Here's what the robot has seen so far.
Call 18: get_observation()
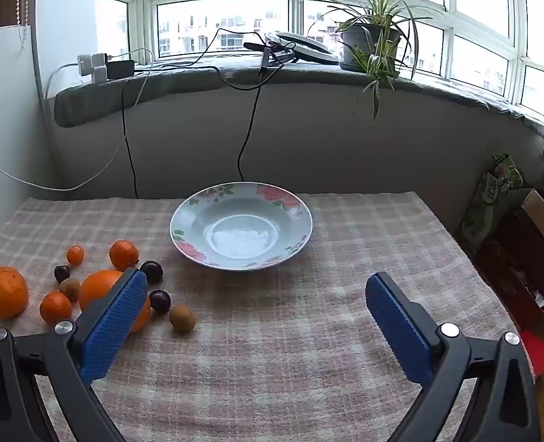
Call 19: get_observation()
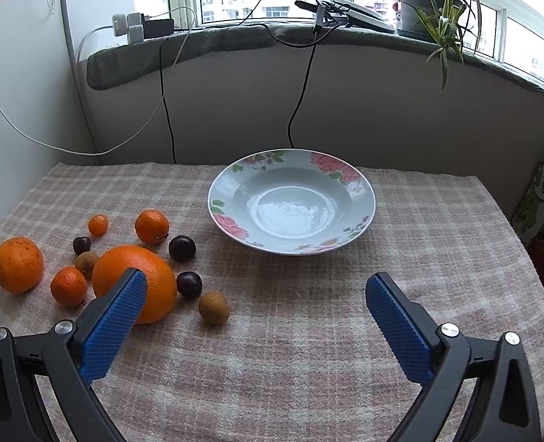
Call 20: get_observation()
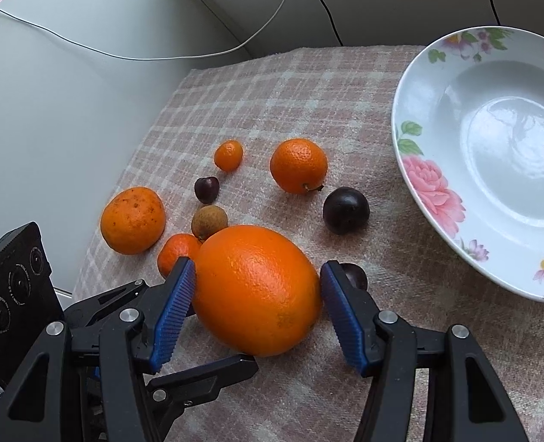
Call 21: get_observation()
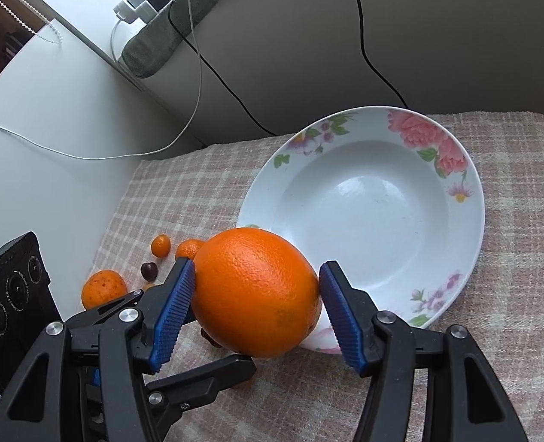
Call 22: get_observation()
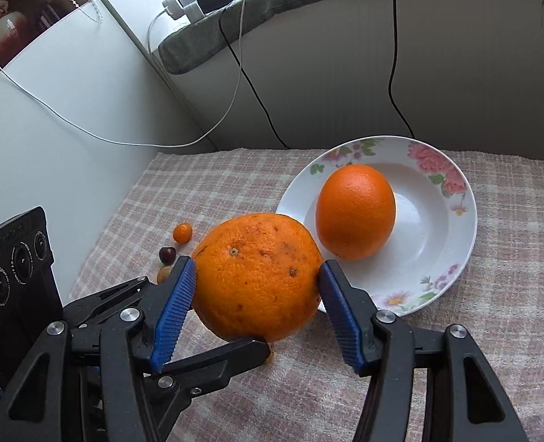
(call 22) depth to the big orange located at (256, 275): 4.4in
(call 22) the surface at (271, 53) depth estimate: 13.9in
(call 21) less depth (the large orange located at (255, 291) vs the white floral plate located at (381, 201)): the large orange
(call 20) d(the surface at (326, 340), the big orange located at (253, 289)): 2.4in
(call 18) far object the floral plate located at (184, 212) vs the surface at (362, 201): the surface at (362, 201)
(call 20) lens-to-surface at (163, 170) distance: 12.2in
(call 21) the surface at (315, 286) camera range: 4.7in
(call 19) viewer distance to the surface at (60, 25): 12.2in
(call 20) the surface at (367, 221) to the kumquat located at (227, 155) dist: 5.2in
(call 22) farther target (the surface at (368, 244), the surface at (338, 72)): the surface at (338, 72)
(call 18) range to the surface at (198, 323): 9.7in
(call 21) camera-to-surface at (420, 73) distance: 10.2in
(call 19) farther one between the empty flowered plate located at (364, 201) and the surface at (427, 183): the surface at (427, 183)
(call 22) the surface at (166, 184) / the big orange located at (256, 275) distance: 15.5in
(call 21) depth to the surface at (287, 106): 15.9in
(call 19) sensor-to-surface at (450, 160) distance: 18.7in
